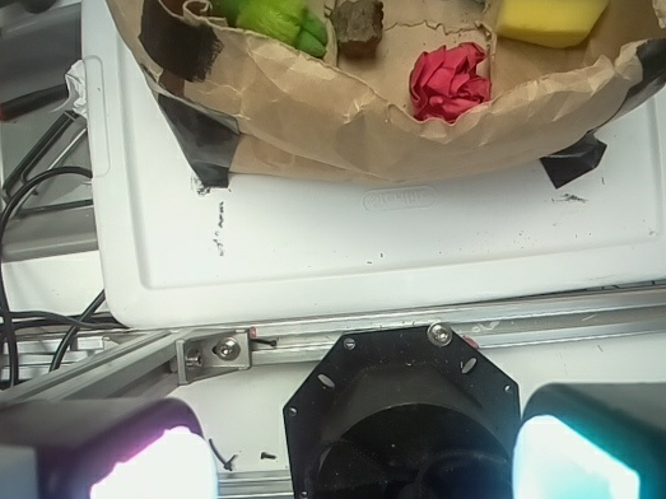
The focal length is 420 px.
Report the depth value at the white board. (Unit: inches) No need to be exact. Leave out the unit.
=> 11
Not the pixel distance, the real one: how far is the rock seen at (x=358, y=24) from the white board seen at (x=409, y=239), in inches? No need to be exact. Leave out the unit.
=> 6
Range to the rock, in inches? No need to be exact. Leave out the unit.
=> 10
